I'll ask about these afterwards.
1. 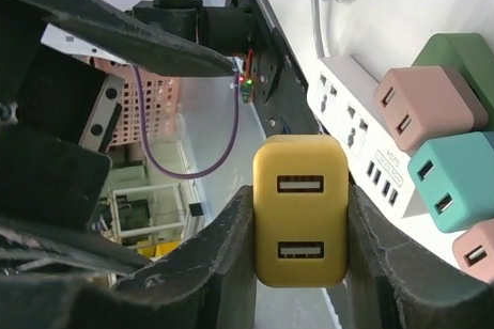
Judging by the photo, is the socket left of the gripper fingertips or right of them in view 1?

right

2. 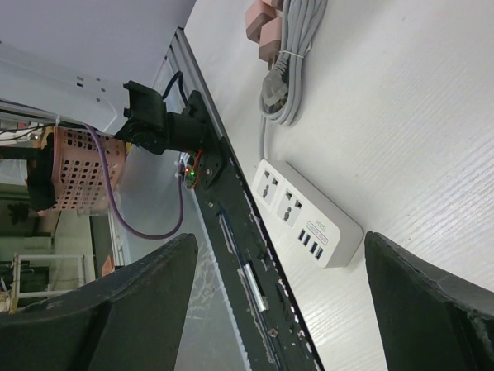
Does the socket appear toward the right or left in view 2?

right

